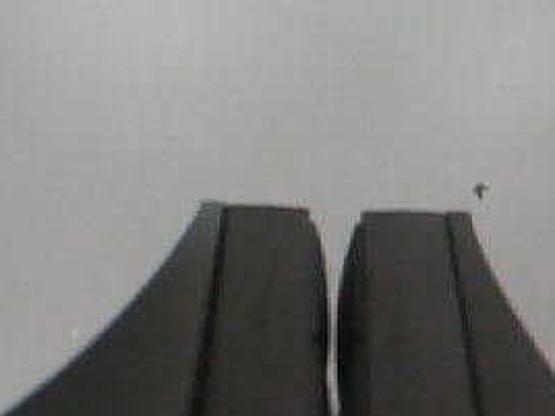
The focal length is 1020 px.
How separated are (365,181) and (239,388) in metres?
1.216

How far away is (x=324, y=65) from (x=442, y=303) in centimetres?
128.4

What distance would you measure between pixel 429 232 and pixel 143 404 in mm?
46

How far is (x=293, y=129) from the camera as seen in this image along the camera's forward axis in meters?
1.312

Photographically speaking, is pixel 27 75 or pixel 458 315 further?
pixel 27 75

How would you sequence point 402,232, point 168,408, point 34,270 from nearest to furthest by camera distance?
point 168,408
point 402,232
point 34,270

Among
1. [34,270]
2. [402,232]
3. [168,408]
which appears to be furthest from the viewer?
[34,270]

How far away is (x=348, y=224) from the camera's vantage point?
1269mm

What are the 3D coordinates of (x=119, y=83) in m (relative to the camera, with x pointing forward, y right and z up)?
(1.275, -0.198, 0.155)

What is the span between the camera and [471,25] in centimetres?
146.0

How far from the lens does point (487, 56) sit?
1.435 meters

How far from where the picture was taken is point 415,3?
146.5cm

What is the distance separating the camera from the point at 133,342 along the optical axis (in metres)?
0.100

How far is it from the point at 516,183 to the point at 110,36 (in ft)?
1.852

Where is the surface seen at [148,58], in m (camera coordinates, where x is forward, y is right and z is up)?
(1.309, -0.167, 0.191)

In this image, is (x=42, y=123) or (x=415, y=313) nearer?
(x=415, y=313)

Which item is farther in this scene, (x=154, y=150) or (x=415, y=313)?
(x=154, y=150)

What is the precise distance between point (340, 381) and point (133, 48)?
124.3 centimetres

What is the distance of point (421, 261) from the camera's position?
0.377 feet

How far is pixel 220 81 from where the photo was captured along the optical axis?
1324mm

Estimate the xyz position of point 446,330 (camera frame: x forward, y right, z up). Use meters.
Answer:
(0.104, 0.017, -0.012)

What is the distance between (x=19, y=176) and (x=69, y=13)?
250mm

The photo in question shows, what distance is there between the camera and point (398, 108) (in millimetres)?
1374
